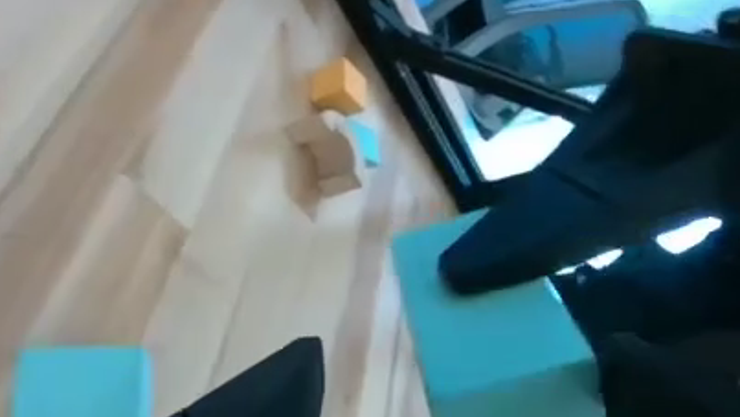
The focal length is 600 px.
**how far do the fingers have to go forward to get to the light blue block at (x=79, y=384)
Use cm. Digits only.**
8.9

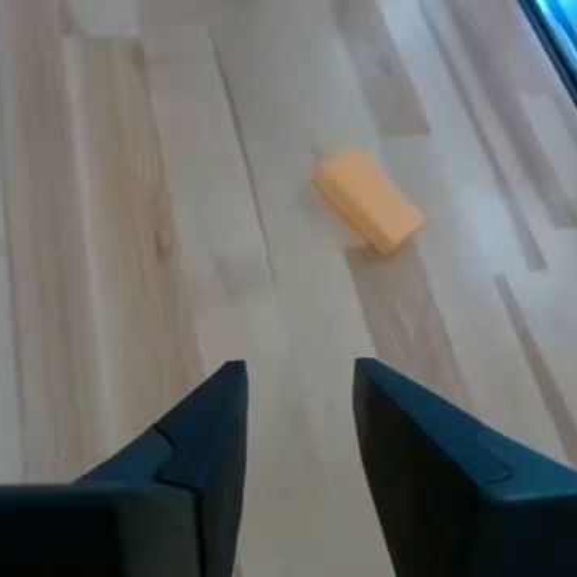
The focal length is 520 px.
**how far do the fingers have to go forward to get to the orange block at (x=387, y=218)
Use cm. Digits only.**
17.9

